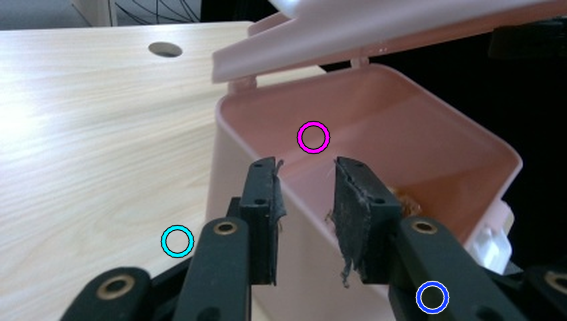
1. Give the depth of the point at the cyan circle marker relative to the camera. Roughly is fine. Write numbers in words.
twenty-four centimetres
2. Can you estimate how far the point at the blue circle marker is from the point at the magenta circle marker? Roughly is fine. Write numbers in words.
twenty-six centimetres
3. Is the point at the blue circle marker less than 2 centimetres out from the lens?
no
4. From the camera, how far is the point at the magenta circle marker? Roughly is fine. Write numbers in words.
thirty-one centimetres
